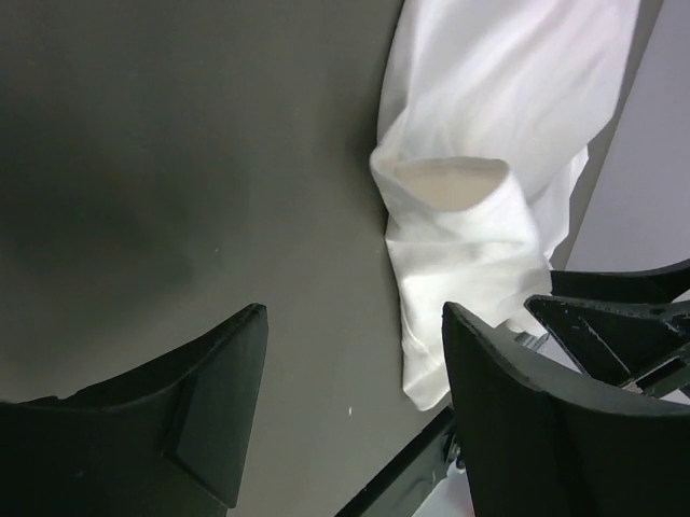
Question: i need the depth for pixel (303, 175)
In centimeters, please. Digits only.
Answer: 17.9

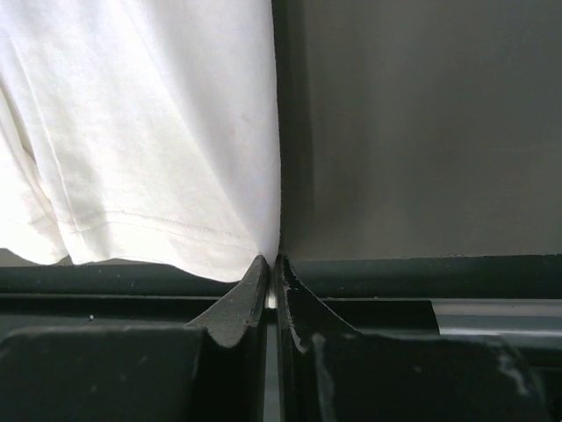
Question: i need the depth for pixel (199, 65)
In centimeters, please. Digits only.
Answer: 11.5

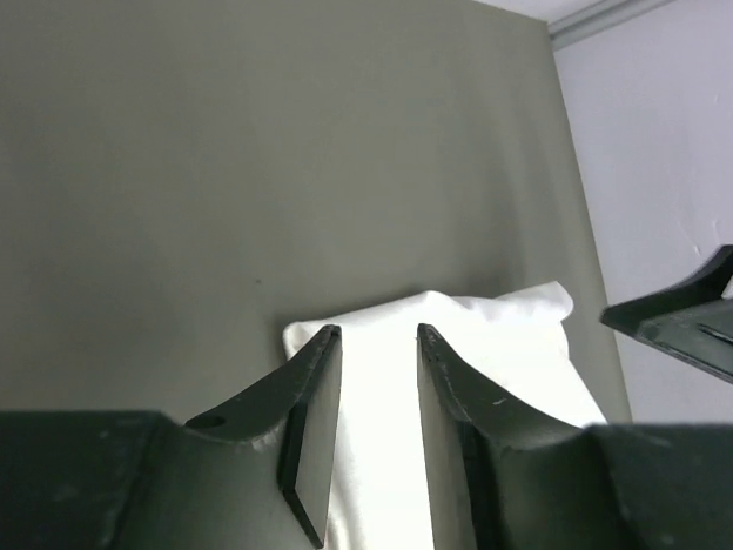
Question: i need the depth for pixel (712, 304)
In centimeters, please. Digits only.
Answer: 28.7

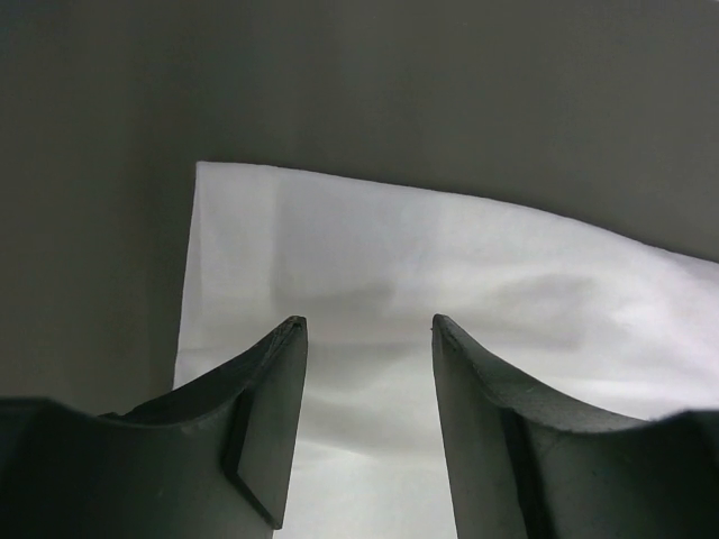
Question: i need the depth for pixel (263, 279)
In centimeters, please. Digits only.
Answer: 16.2

